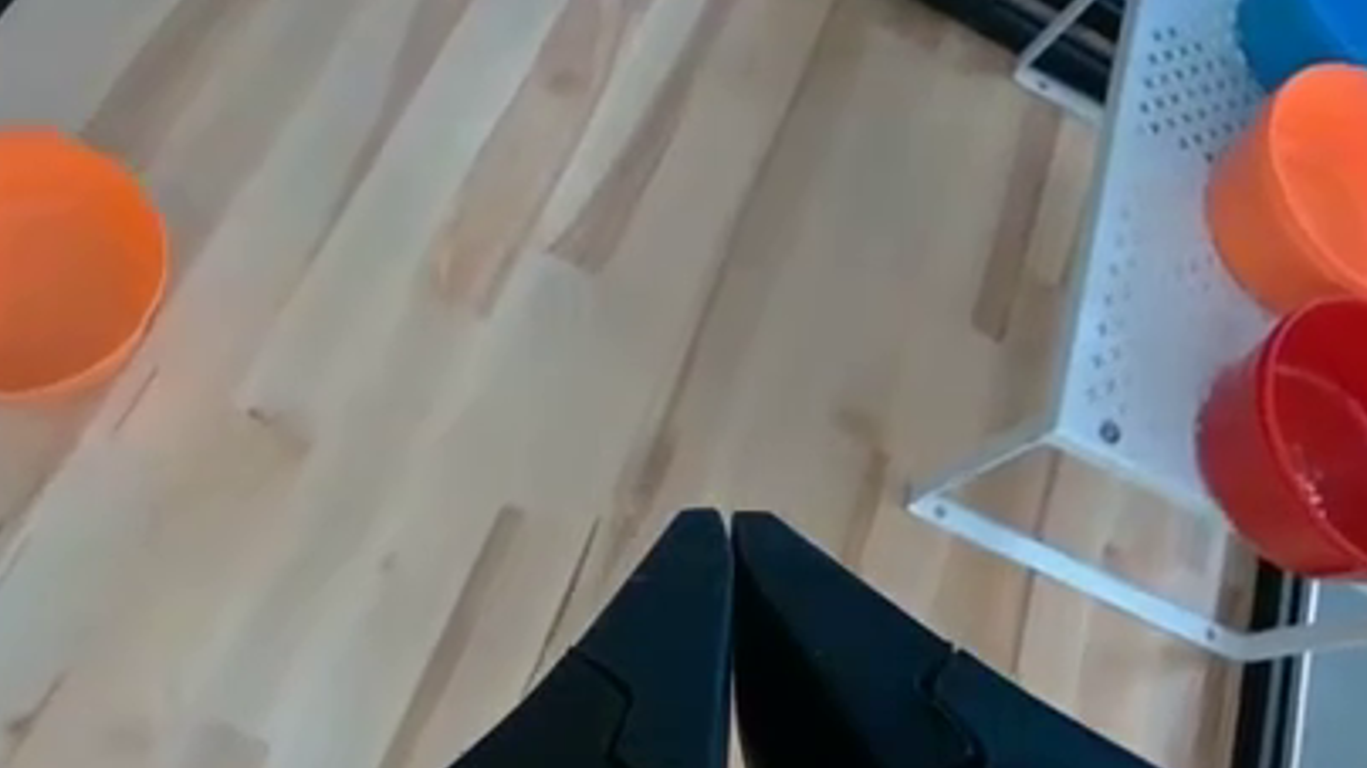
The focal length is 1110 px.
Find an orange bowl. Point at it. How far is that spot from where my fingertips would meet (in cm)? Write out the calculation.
Where the fingertips would meet: at (753, 570), depth ≈ 10.9 cm
Orange bowl: at (1, 241), depth ≈ 48.4 cm
Forward = object depth − fingertip depth = 48.4 − 10.9 = 37.5 cm
Right of the fingertips ≈ -29.5 cm
Down from the fingertips ≈ -8.0 cm
Distance = √(forward² + right² + down²) = √(37.5² + (-29.5)² + (-8.0)²) = 48.4 cm
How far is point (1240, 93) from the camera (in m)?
0.55
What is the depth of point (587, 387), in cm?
54.6
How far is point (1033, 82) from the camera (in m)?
0.70
